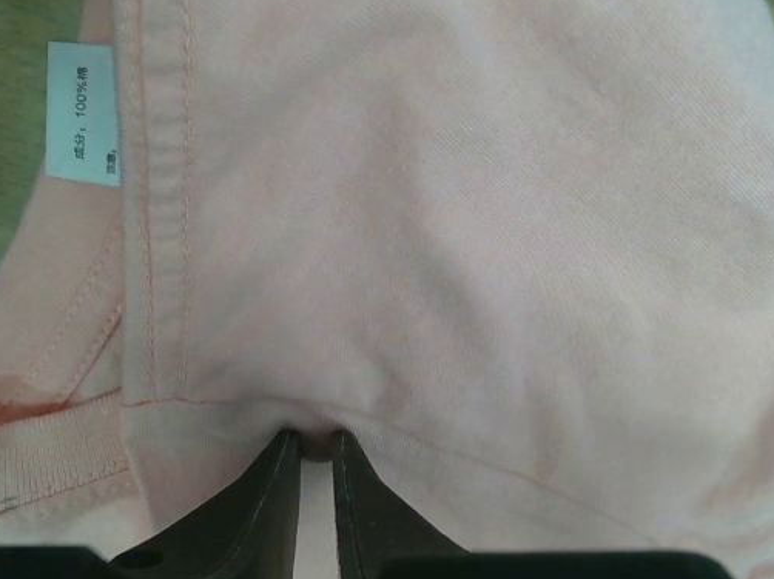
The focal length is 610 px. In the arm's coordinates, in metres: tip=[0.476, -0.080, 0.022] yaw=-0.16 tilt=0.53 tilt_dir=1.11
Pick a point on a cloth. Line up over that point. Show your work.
Cloth: at (506, 237)
Going straight down, the gripper lands at: (313, 441)
Offset right in the picture ≈ 0.044 m
Offset up in the picture ≈ 0.051 m
Picture right, in the arm's axes = (cos(yaw), sin(yaw)) = (cos(-0.16), sin(-0.16)) = (0.987, -0.159)
Picture up, in the arm's axes = (-sin(yaw), cos(yaw)) = (0.159, 0.987)
Move = offset right * picture right + offset up * picture up = 0.044 * (0.987, -0.159) + 0.051 * (0.159, 0.987) = (0.052, 0.043) m
Goal = tip + move = (0.476, -0.080) + (0.052, 0.043) = (0.528, -0.037) m
Length of the move = sqrt(0.052^2 + 0.043^2) = 0.067 m
Lined up to begin with (within 0.02 m)? 0.067 >= 0.02, so no
